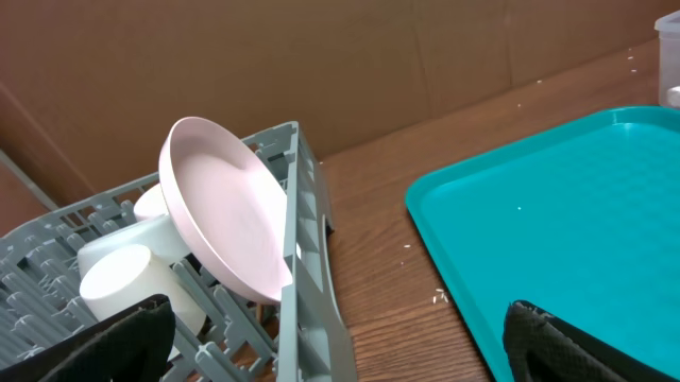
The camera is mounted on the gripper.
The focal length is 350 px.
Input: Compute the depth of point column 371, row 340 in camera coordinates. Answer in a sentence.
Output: The depth at point column 371, row 340 is 27.8 cm.
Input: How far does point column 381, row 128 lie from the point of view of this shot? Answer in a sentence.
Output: Along the camera's viewing axis, point column 381, row 128 is 61.3 cm out.
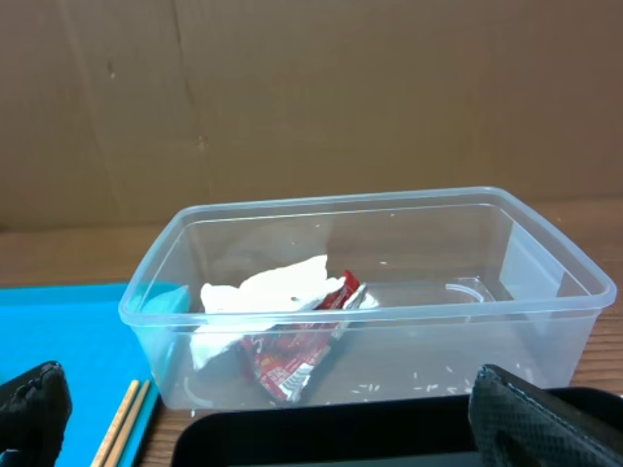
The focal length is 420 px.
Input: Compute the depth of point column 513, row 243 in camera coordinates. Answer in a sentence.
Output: The depth at point column 513, row 243 is 38.5 cm.
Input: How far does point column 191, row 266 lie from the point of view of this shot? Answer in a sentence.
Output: Along the camera's viewing axis, point column 191, row 266 is 41.4 cm out.
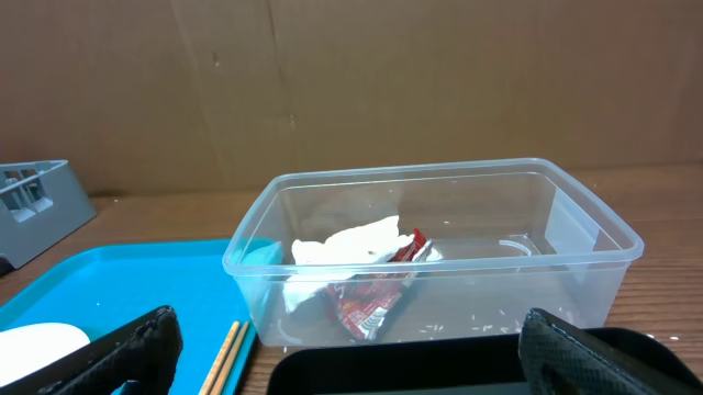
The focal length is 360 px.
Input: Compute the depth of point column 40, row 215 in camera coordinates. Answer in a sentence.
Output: The depth at point column 40, row 215 is 51.9 cm.
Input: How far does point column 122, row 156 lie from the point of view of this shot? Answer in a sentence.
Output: Along the camera's viewing axis, point column 122, row 156 is 66.2 cm out.
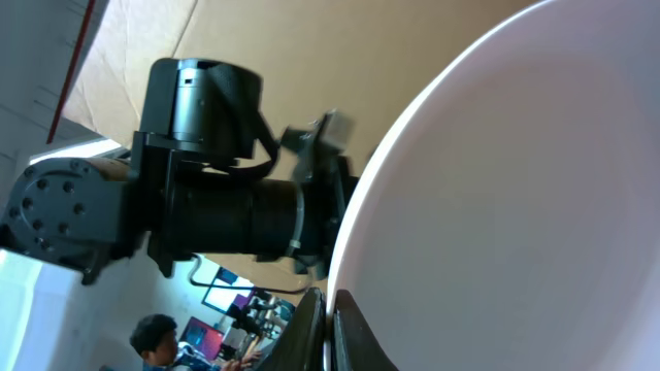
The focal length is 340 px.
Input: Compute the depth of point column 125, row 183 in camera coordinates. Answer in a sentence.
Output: The depth at point column 125, row 183 is 19.5 cm.
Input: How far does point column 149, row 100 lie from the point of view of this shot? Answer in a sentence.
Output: Along the camera's viewing axis, point column 149, row 100 is 21.2 cm out.
